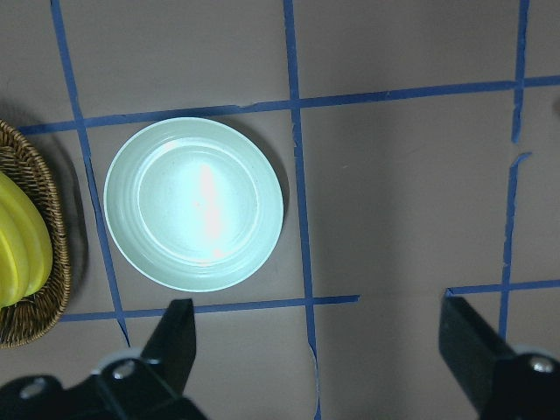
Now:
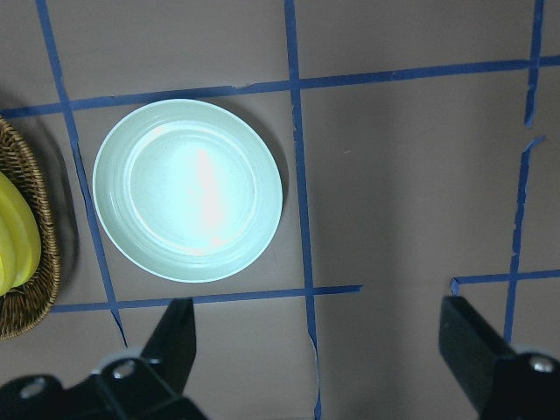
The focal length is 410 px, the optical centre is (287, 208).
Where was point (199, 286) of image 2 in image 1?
[203, 296]
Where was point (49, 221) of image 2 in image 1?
[61, 232]
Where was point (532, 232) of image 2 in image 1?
[522, 243]
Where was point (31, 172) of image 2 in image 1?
[45, 186]
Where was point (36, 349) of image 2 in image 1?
[44, 358]
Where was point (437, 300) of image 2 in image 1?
[434, 308]
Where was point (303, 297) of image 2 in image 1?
[303, 307]
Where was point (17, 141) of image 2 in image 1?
[33, 156]
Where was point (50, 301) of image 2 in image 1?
[60, 309]
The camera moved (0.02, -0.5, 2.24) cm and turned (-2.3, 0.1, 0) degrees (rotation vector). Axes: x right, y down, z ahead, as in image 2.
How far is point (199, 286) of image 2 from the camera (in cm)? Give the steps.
In image 1: (203, 296)
Lens distortion: small
Without the rotation = (203, 296) rotated by (2.3, -0.1, 0) degrees = (203, 279)
Shift in y = 279 - 286 = -7 px, too small to triangulate
Depth: about 48.7 cm
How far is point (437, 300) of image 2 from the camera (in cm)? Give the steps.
In image 1: (434, 308)
Lens distortion: small
Without the rotation = (434, 308) rotated by (2.3, -0.1, 0) degrees = (432, 291)
Shift in y = 291 - 300 = -9 px, too small to triangulate
Depth: about 49.0 cm
